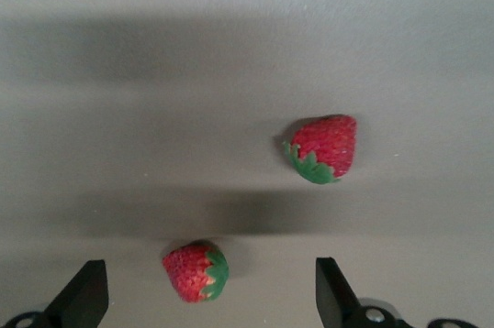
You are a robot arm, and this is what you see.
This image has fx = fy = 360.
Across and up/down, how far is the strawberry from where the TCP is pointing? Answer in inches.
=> left: 0.4 in / down: 0.7 in
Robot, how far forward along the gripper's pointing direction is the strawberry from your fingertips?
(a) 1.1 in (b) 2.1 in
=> (a)
